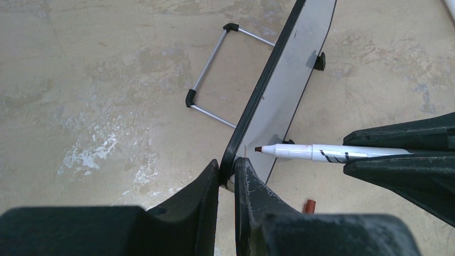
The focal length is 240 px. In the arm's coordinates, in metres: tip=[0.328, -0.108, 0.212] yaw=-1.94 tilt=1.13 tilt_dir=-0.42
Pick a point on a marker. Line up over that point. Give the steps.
Marker: at (335, 154)
Where the gripper would land: (231, 161)
Offset right in the image ≈ 0.054 m
Offset up in the image ≈ 0.002 m
Image right, in the arm's axes = (cos(yaw), sin(yaw)) = (cos(-1.94), sin(-1.94)) = (-0.361, -0.933)
Image up, in the arm's axes = (-sin(yaw), cos(yaw)) = (0.933, -0.361)
Move = offset right × image right + offset up × image up = 0.054 × (-0.361, -0.933) + 0.002 × (0.933, -0.361) = (-0.018, -0.051) m
New position = tip + move = (0.328, -0.108) + (-0.018, -0.051) = (0.310, -0.159) m
Length of the move = √((-0.018)² + (-0.051)²) = 0.054 m
Lined up before moving (within 0.02 m)? 0.054 ≥ 0.02, so no
